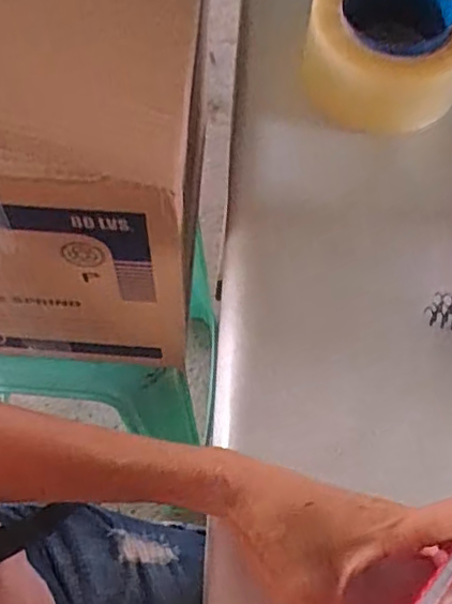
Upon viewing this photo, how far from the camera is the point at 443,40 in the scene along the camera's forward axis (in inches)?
17.66

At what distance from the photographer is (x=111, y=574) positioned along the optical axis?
0.486m

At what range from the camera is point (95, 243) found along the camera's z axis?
0.458 metres

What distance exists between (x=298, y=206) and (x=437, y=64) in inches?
5.13

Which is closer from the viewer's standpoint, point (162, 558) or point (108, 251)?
point (108, 251)

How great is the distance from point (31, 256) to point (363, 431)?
27.4 centimetres

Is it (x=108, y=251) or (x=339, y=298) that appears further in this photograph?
(x=108, y=251)

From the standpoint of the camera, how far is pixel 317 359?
40.2 centimetres

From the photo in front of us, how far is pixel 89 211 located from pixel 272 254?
0.408 ft

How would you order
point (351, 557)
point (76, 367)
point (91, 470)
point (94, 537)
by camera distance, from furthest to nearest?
1. point (76, 367)
2. point (94, 537)
3. point (91, 470)
4. point (351, 557)

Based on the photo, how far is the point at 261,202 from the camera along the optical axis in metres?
0.442

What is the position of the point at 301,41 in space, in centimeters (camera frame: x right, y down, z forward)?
(5.4, -18.7, 49.2)

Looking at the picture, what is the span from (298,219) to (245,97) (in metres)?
0.108

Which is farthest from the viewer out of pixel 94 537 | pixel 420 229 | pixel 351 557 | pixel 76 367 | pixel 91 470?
pixel 76 367

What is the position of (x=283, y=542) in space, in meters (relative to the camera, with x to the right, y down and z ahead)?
(0.028, 0.117, 0.291)

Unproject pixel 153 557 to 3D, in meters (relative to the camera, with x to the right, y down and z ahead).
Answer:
(-0.063, 0.222, 0.512)

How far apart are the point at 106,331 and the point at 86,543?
19.3cm

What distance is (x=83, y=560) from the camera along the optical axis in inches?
18.83

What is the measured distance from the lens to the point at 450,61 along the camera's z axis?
1.476 feet

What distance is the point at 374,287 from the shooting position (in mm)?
421

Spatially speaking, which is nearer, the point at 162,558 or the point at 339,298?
the point at 339,298

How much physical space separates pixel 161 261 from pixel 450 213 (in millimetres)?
205

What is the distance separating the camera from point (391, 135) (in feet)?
1.531
